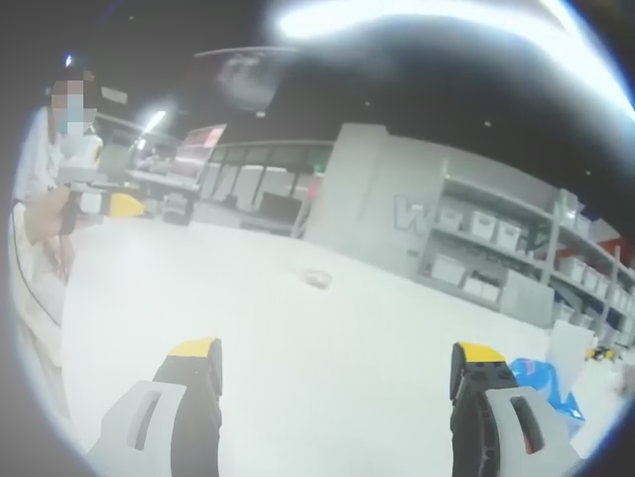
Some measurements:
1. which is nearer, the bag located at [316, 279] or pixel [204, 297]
Pixel [204, 297] sits closer.
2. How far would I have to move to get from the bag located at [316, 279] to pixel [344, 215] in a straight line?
My estimate is 2593 millimetres.
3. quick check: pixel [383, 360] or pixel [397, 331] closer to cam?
Pixel [383, 360] is nearer the lens.
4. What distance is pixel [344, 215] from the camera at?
2986 millimetres, roughly.
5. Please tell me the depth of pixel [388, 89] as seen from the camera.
It's 2140 millimetres away.
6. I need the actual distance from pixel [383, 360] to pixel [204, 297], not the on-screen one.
I'd say 238 millimetres.
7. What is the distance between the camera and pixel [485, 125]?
The camera is 1798 millimetres from pixel [485, 125].
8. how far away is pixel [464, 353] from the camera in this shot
Looks like 83 millimetres.
